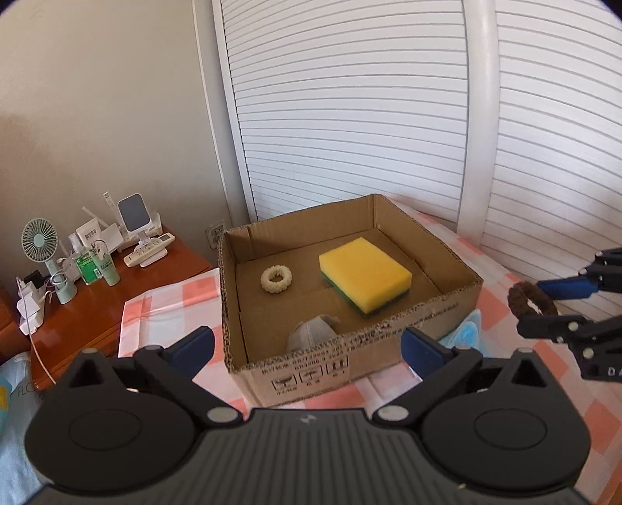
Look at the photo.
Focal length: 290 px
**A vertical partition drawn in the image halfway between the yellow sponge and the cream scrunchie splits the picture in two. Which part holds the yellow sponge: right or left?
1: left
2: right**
2

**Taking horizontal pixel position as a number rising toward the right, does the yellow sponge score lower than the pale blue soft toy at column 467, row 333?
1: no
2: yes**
2

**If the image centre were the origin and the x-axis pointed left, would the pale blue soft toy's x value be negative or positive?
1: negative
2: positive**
1

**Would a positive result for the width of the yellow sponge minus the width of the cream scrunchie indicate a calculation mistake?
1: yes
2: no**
2

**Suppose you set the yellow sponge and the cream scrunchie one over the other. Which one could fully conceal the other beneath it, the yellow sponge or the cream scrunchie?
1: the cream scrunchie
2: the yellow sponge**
2

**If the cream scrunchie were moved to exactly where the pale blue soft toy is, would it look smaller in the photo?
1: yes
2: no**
2

